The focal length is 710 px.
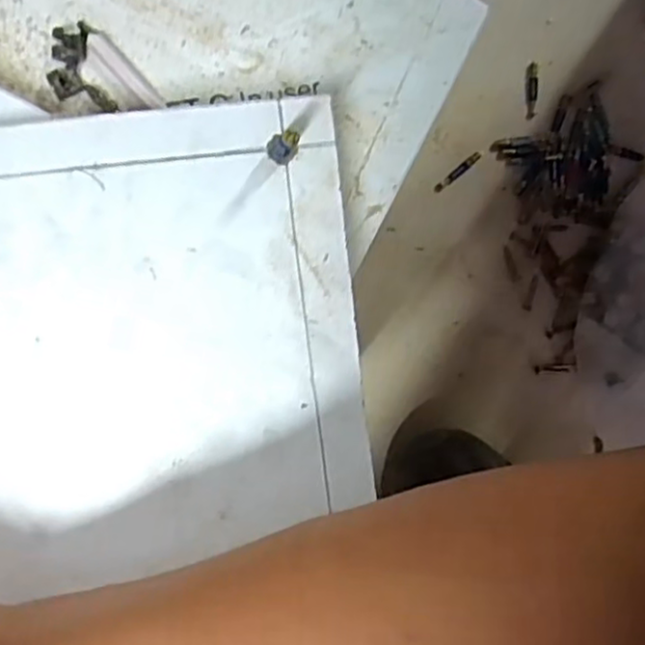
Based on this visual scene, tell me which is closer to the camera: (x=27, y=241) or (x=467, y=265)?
(x=27, y=241)

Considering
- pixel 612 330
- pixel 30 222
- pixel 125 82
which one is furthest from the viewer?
pixel 612 330

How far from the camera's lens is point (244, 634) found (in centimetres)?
20.0

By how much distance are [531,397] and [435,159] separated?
201mm

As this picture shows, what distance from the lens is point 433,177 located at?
1.767 ft

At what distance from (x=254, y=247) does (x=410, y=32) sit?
0.410 ft

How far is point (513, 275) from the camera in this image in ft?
1.81

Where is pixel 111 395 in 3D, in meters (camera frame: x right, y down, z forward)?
(-0.082, 0.028, 0.277)

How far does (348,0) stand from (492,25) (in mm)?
262

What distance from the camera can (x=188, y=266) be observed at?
27.4 centimetres

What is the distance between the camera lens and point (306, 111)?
0.899 feet

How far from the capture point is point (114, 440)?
10.97 inches

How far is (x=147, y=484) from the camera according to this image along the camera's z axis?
0.918 feet

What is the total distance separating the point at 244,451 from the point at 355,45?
7.13 inches

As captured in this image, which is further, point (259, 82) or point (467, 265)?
point (467, 265)

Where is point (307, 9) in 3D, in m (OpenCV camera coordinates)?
(-0.007, -0.137, 0.307)

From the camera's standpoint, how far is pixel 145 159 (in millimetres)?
268

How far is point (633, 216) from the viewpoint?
0.53 m

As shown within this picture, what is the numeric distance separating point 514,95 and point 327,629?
0.45m

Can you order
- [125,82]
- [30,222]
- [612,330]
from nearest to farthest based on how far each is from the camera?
[30,222] < [125,82] < [612,330]

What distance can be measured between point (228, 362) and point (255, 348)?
0.040 ft

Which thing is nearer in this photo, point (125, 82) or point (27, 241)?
point (27, 241)

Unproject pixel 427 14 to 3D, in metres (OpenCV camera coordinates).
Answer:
(0.047, -0.137, 0.313)
